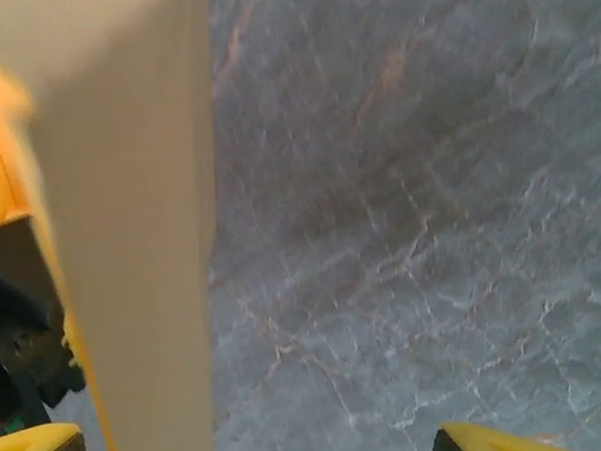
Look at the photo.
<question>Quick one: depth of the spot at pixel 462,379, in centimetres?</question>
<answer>Somewhere near 22.5 cm.</answer>
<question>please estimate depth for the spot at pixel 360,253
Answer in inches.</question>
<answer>It's roughly 10.2 in from the lens.</answer>
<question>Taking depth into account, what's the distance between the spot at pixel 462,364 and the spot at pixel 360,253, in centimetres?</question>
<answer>Estimated: 6.8 cm.</answer>
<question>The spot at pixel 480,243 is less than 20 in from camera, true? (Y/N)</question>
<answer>Y</answer>
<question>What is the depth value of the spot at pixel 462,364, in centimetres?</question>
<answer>About 22.5 cm from the camera.</answer>
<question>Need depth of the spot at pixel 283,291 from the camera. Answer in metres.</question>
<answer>Roughly 0.288 m from the viewpoint.</answer>
